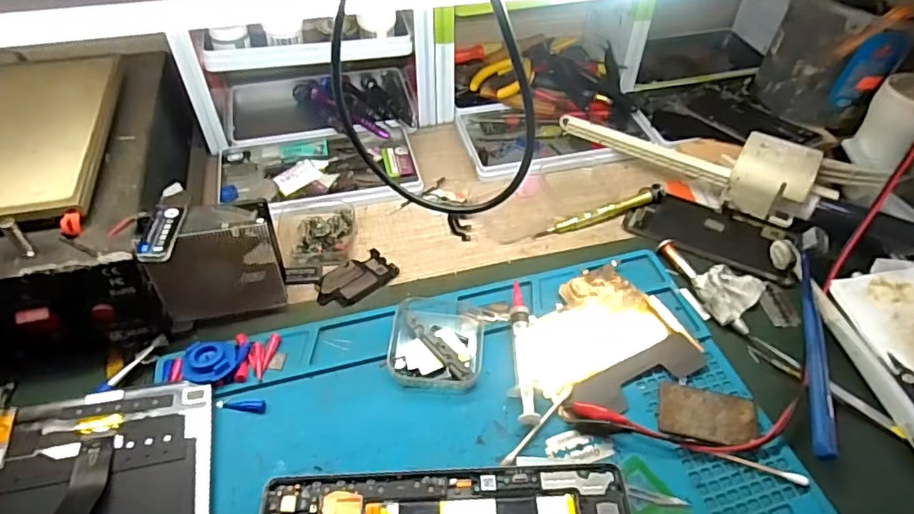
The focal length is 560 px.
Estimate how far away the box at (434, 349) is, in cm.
39.4
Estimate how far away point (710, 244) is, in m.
0.473
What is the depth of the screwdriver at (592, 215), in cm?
49.0
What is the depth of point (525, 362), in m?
0.382
